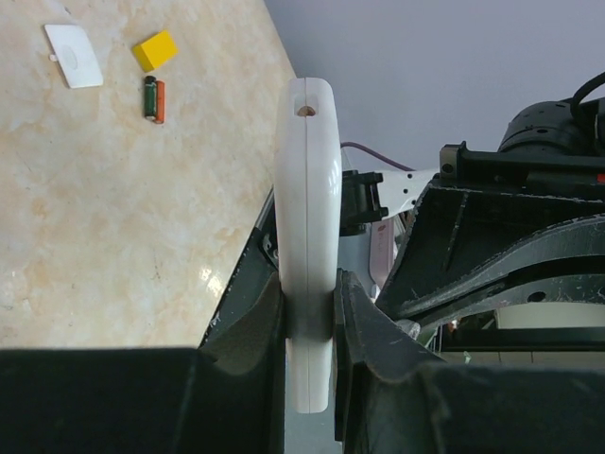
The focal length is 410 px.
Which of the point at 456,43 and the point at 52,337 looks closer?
the point at 52,337

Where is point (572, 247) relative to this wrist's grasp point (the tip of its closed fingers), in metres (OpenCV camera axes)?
(0.118, -0.010, 0.032)

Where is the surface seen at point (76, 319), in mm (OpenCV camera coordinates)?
(-173, 71, 316)

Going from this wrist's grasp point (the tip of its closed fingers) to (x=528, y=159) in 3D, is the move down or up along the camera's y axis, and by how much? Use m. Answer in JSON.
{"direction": "up", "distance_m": 0.054}

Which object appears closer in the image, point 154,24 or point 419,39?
point 154,24

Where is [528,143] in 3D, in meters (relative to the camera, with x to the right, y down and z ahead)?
(0.133, -0.049, 0.234)

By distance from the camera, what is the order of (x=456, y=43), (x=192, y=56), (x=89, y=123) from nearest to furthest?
(x=89, y=123)
(x=192, y=56)
(x=456, y=43)

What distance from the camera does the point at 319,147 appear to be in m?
0.098

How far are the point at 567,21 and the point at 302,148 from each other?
738 mm

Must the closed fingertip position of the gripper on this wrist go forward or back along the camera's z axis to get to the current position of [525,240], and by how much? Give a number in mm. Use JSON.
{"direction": "forward", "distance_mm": 32}

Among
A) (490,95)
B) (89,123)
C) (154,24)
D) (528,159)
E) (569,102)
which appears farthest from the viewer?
(490,95)

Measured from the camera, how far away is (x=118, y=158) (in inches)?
14.56

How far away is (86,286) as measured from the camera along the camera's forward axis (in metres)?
0.328

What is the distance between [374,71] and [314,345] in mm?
722

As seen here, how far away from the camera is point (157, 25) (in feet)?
1.423

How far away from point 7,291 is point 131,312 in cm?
10.4

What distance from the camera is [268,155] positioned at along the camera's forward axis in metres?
0.615

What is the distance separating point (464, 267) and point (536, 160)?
0.223 feet

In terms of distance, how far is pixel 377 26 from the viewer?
2.303ft

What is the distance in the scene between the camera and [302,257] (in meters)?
0.112

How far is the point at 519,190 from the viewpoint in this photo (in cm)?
19.8

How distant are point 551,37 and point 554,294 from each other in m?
0.628

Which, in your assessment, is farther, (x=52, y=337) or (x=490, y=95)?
(x=490, y=95)

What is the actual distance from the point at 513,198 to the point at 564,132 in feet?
0.274

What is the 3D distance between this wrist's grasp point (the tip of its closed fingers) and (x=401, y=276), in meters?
0.058

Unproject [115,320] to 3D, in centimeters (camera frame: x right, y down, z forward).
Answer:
(-15.7, 7.8, 34.8)

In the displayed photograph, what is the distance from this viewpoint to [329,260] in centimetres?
11.4
